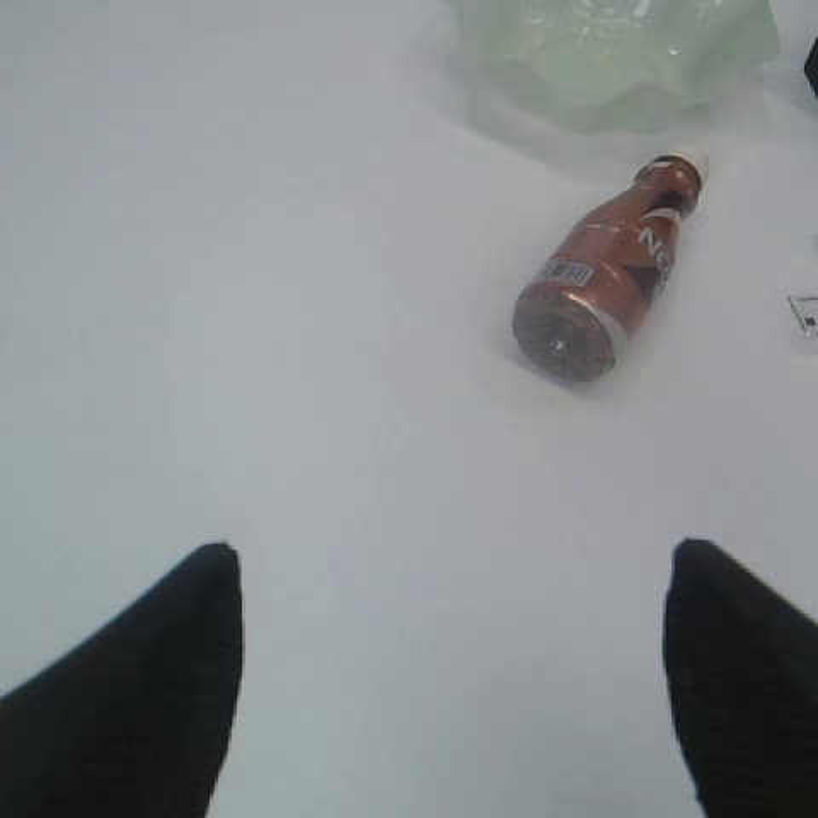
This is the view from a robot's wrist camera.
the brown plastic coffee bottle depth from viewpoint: 38.4 cm
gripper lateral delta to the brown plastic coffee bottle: right: 6.6 cm
